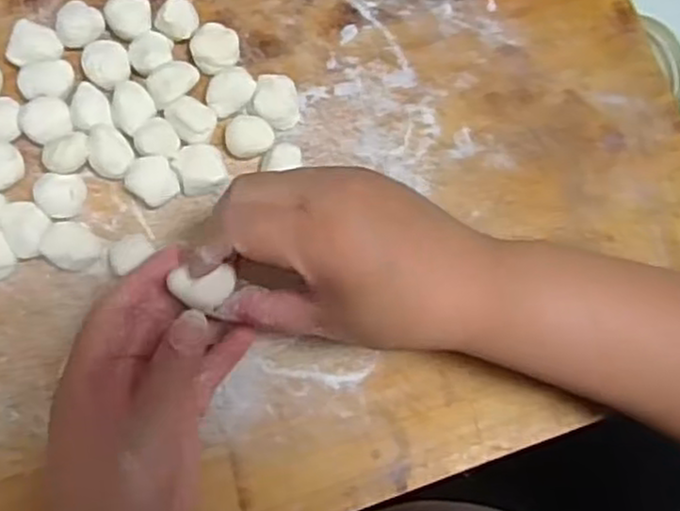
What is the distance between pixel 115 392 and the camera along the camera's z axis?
0.309m

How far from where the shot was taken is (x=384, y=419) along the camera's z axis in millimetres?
385

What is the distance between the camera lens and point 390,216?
0.304 meters

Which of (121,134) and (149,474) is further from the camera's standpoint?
(121,134)

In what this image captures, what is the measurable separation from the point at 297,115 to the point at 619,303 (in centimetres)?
19.4

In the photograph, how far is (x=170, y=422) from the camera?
30.0 cm

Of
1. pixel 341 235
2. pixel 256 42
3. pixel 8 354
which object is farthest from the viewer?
pixel 256 42

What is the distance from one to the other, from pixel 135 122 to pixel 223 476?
190 mm

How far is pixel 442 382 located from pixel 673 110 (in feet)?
0.672

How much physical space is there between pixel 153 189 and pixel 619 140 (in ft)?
0.847

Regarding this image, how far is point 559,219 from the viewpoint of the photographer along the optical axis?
0.410 m

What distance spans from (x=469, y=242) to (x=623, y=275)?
66mm

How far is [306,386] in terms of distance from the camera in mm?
385

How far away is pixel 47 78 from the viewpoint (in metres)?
0.388

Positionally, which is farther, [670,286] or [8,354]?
[8,354]

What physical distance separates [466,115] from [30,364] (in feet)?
0.884

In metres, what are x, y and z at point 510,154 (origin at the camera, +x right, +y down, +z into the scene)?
(0.095, -0.057, 0.419)

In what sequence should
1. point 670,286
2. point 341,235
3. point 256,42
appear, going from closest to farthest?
point 341,235, point 670,286, point 256,42

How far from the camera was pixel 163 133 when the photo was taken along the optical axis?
388 mm

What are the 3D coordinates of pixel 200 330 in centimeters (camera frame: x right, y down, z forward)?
(-5.6, 3.0, 29.8)

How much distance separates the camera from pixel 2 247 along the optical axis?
0.376 m

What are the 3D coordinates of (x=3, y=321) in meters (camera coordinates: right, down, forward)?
(-0.174, 0.034, 0.380)
